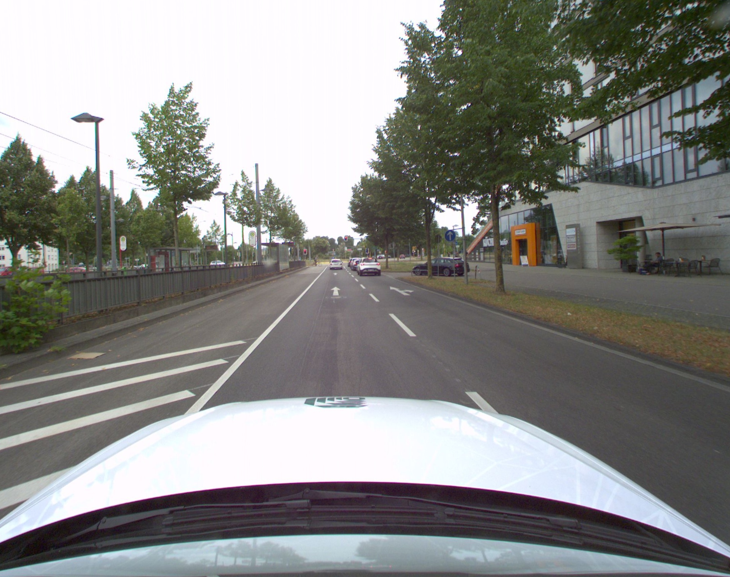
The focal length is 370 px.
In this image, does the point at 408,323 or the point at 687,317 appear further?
the point at 687,317

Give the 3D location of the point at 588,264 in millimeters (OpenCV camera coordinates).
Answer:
(16551, -1880, 29657)

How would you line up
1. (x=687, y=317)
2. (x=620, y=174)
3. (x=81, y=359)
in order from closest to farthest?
(x=81, y=359) < (x=687, y=317) < (x=620, y=174)

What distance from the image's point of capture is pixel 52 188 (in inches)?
1253

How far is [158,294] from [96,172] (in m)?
3.96

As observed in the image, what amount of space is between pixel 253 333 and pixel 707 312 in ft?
38.1

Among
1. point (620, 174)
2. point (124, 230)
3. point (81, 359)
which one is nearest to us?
point (81, 359)

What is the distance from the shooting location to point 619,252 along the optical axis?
2500 centimetres

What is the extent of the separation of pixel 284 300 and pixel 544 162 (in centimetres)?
1030

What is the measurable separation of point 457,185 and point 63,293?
1429 centimetres

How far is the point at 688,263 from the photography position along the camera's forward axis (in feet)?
71.5

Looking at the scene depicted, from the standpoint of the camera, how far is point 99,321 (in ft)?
24.8

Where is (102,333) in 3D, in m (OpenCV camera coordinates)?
(-5.23, 0.89, 6.95)

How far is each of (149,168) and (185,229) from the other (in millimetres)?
31714

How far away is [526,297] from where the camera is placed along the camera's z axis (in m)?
12.9

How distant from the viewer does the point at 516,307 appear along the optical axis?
1030 cm

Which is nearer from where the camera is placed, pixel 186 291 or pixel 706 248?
pixel 186 291

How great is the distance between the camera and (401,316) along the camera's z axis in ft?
32.8

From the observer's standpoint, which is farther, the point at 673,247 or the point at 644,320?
the point at 673,247

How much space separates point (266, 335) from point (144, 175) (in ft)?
27.5

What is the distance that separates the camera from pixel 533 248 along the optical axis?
36.4m

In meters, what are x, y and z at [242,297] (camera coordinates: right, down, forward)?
(-5.24, 0.34, 15.28)

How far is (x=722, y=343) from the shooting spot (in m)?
6.43
